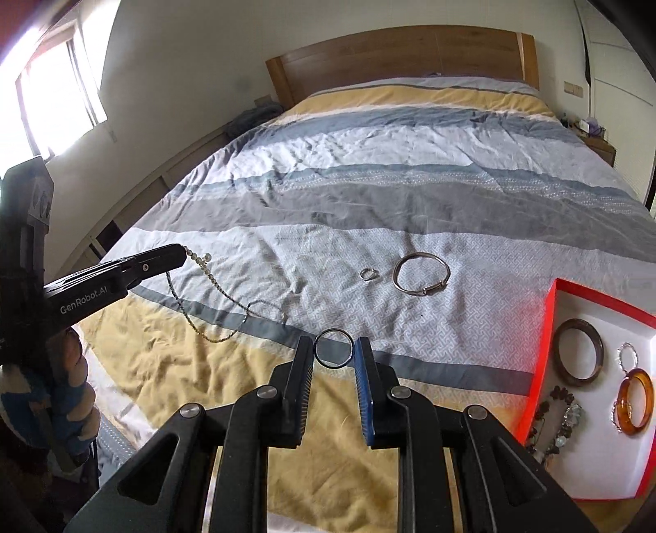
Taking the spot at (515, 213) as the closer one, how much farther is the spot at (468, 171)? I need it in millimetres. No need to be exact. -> 117
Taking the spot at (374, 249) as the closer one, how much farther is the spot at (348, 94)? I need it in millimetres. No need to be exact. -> 765
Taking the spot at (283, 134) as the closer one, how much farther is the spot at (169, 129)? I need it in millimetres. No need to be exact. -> 198
